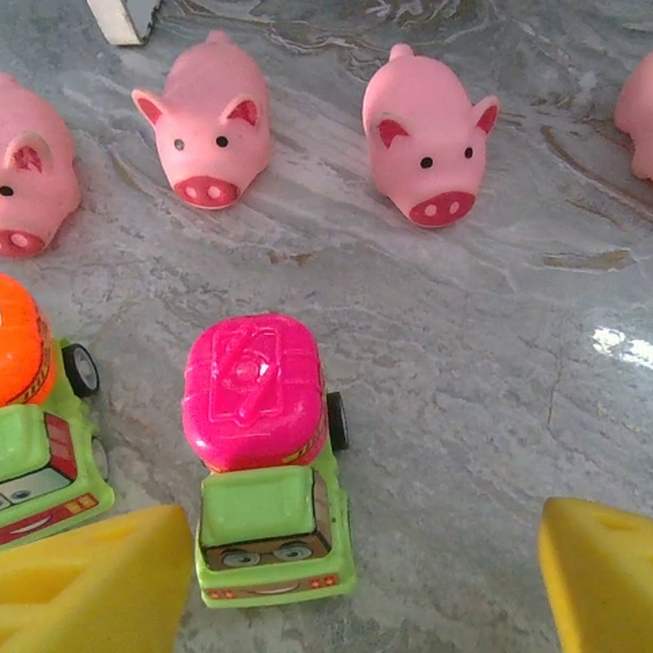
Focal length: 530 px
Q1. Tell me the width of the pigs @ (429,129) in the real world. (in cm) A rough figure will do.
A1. Best guess: 4 cm.

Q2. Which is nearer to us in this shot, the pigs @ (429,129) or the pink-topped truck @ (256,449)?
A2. Should be the pink-topped truck.

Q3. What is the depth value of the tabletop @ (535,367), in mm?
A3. Depth: 129 mm.

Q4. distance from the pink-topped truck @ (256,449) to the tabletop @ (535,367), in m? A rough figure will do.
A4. About 0.07 m.

